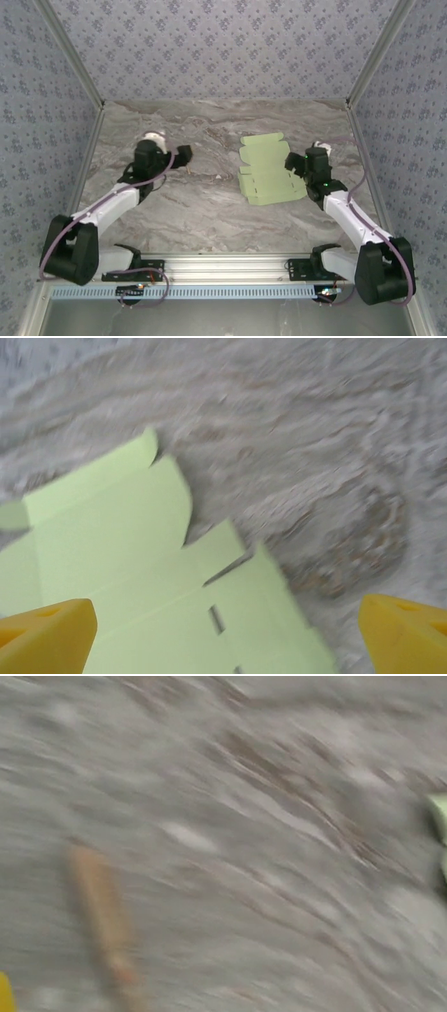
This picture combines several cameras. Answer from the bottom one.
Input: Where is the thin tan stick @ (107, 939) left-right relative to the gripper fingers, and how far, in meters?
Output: Estimate: 0.073 m to the left.
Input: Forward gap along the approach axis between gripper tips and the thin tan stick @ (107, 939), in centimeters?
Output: I'd say 12.6 cm.
